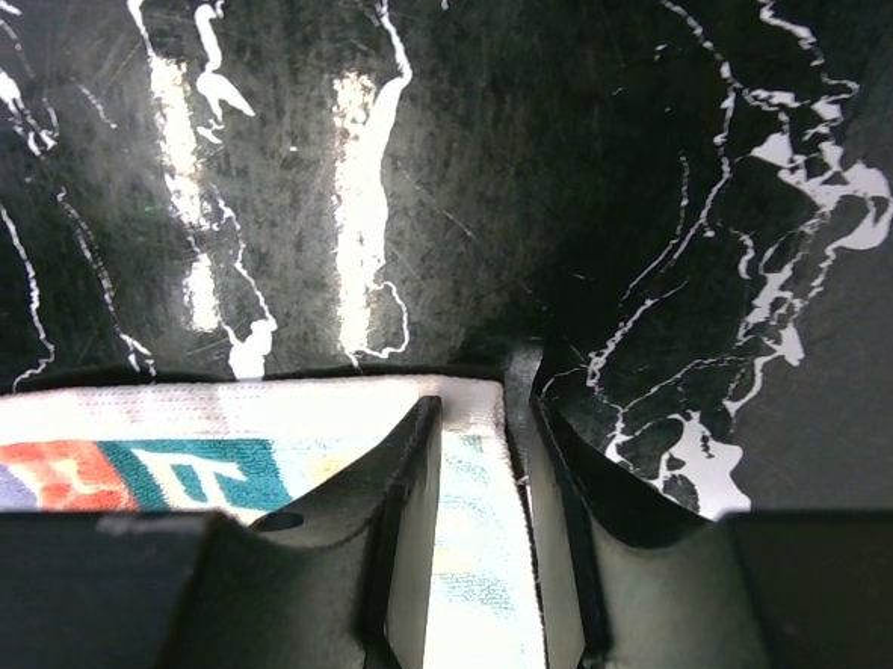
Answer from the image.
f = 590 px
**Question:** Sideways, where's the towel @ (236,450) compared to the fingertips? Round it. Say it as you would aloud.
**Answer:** Left three inches

